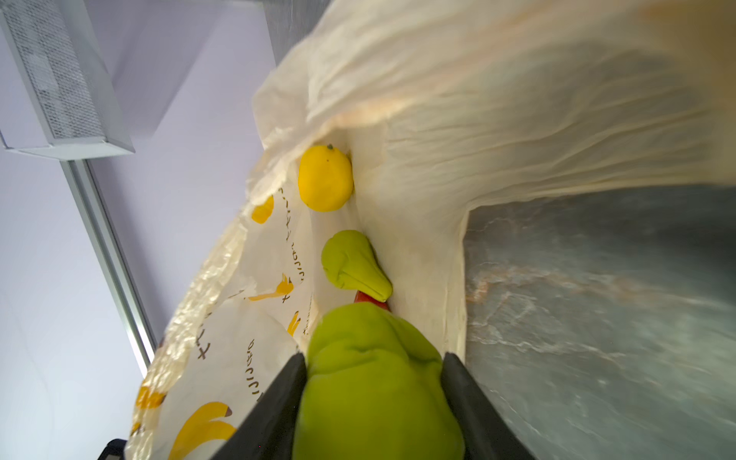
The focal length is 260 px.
[request] Guess how far the point at (583, 280) is from the lens.
[reply] 11.3cm
[request] Depth-wise, the point at (119, 352) or the point at (503, 309): which comes first?
[reply] the point at (503, 309)
[request] Between the point at (638, 201) and the point at (128, 241), how much farther out is the latter?
[reply] 42.7cm
